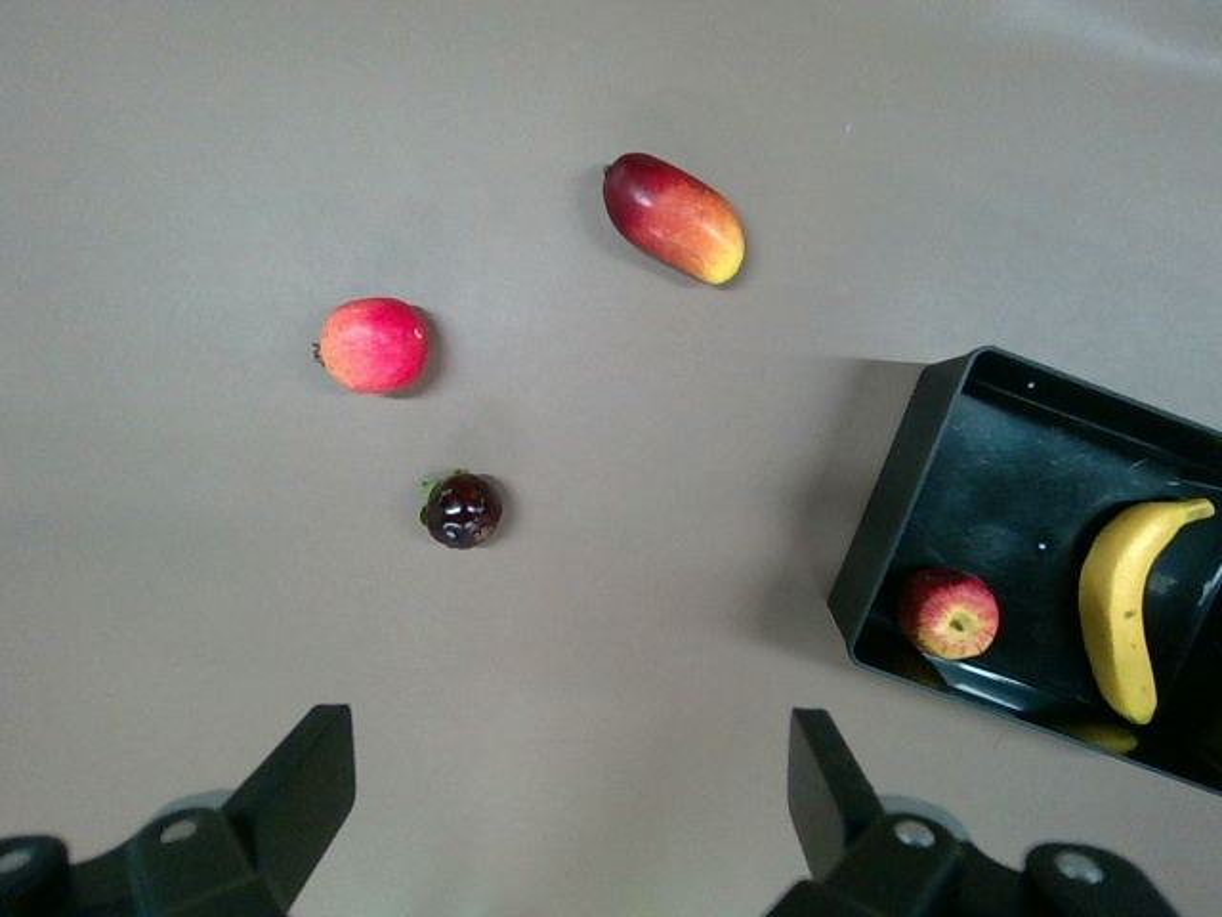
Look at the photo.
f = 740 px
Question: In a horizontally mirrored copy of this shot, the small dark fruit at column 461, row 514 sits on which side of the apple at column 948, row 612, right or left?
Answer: right

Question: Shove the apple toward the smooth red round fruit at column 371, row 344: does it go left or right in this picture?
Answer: left

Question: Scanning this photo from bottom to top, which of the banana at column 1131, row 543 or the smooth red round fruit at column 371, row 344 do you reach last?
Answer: the smooth red round fruit

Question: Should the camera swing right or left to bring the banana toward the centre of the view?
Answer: right

